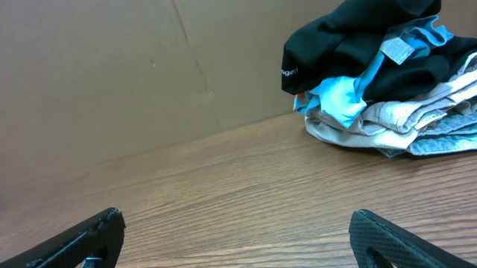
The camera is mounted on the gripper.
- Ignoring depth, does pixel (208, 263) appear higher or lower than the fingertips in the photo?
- lower
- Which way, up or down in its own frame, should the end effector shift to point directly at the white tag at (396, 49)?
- up
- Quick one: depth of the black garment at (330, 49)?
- about 35.5cm
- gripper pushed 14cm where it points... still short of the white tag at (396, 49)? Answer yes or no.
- yes
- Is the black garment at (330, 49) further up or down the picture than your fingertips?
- up
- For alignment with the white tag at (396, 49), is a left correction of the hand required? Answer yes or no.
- no
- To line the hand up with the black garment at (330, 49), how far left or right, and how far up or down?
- 13.7cm right / 3.6cm up
